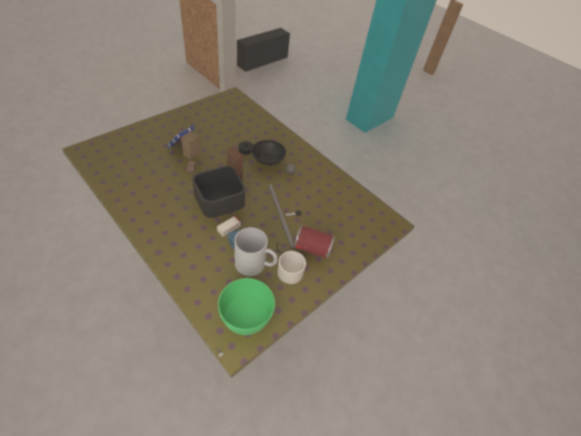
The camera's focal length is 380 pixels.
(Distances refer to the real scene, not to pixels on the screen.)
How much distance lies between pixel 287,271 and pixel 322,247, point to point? Approximately 12.7 cm
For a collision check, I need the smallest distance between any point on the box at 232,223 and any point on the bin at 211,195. Approximately 3.8 cm
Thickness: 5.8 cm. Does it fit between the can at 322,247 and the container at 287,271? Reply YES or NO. NO
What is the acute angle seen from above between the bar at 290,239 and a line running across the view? Approximately 73°
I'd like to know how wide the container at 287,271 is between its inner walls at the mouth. Approximately 7.2 cm
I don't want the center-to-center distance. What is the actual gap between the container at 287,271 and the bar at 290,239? Approximately 4.9 cm
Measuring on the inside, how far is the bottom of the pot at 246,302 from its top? Approximately 6.5 cm
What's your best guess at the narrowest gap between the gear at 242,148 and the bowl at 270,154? Approximately 1.6 cm
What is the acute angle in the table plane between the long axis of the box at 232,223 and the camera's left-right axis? Approximately 43°
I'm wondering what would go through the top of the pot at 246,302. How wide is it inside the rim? Approximately 14.2 cm
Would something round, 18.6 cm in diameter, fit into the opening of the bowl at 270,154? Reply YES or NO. NO
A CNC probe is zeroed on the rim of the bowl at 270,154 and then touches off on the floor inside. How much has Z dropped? Approximately 4.0 cm
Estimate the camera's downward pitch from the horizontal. Approximately 50°
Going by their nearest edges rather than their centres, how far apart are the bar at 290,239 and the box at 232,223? Approximately 13.6 cm
